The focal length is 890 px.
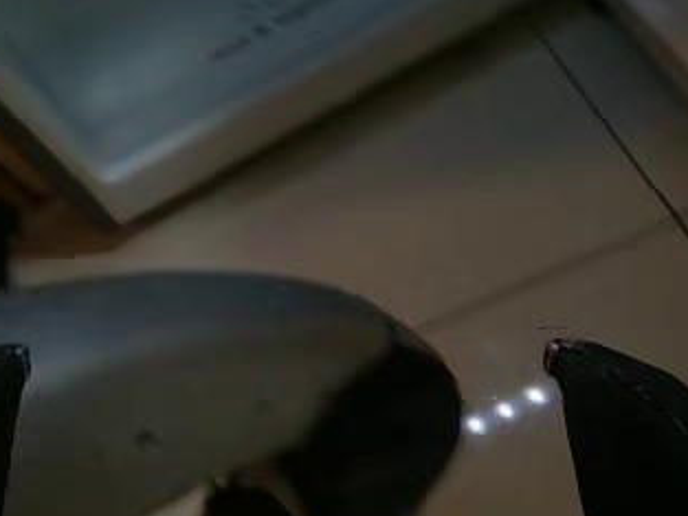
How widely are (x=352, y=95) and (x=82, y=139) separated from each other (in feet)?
0.822

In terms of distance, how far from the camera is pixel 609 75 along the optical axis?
2.888 feet

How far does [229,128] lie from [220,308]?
49.9 cm

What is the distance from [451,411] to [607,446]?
307mm

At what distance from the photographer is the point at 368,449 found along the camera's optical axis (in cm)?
37.6

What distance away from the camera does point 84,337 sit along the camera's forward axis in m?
0.277

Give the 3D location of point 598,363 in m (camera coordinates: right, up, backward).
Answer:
(0.028, -0.012, -0.104)

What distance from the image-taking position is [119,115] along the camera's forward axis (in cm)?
77.0

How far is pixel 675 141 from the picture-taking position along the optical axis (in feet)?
2.757

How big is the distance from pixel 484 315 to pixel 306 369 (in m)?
0.502

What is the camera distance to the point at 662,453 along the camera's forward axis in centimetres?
9.1

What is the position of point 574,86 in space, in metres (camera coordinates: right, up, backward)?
(0.212, 0.160, -0.861)

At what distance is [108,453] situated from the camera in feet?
0.926

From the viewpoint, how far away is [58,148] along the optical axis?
755 mm

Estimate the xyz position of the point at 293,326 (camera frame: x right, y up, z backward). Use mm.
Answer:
(-19, -25, -332)

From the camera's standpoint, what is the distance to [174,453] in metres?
0.303
